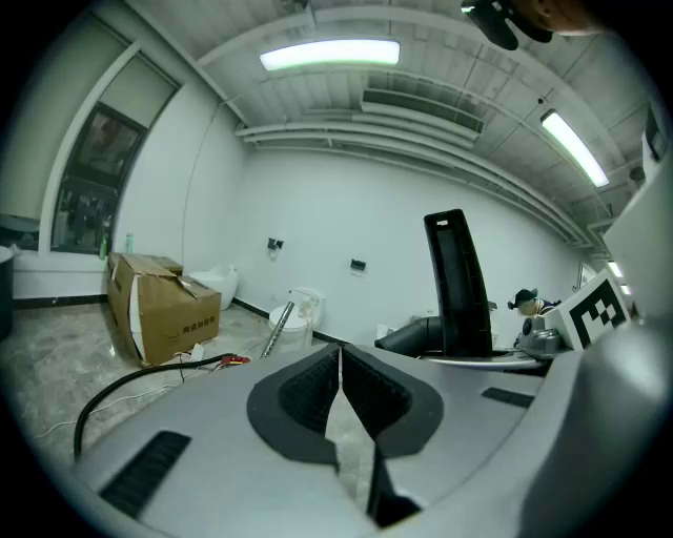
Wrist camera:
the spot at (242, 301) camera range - 2.1 meters.
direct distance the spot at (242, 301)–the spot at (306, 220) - 1.5 meters.
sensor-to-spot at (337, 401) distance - 1.0 meters.
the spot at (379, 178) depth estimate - 1.9 meters.
